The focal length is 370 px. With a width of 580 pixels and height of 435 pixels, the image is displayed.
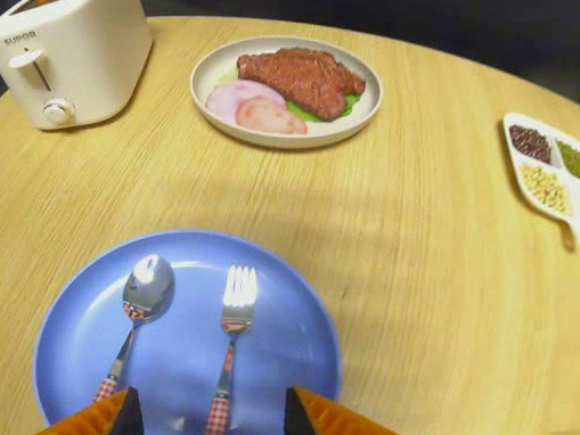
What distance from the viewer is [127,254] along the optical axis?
0.817ft

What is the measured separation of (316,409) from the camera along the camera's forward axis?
0.12m

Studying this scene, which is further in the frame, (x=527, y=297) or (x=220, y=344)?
(x=527, y=297)

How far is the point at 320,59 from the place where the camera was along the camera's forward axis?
1.334 ft

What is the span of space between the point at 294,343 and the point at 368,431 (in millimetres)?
136

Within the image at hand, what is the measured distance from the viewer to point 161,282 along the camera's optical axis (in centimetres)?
24.5

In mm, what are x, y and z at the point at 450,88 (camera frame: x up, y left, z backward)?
(197, -221, -440)

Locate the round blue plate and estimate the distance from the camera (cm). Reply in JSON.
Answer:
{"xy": [291, 335], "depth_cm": 24.0}

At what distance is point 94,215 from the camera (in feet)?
0.98

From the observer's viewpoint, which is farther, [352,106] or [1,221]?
[352,106]

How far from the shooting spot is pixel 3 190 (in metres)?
0.31

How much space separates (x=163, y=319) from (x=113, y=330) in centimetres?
3.9

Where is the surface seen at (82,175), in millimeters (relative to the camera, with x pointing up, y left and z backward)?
(51, 201, -326)

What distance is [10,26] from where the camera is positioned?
0.744 feet

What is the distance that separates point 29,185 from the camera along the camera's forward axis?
1.044 feet

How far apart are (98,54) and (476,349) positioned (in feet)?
1.45

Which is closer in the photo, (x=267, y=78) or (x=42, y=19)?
(x=42, y=19)

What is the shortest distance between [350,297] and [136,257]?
6.36 inches
